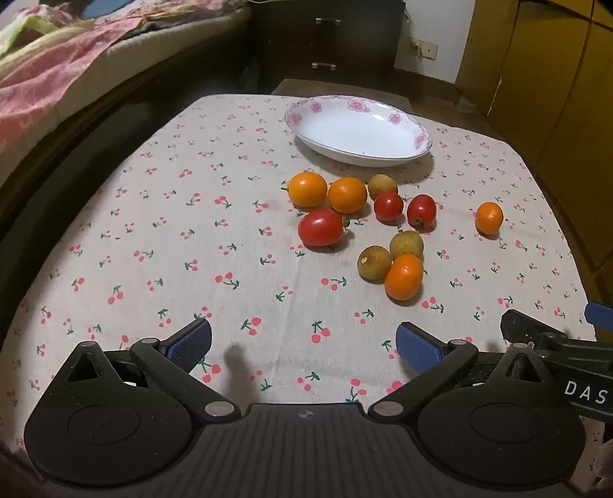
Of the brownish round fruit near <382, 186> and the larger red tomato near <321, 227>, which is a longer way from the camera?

the brownish round fruit

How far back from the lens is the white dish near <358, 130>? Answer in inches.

14.4 in

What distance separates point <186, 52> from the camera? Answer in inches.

17.9 in

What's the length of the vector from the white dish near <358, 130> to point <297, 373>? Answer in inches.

12.8 in

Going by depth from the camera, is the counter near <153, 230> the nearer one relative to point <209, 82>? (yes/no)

yes

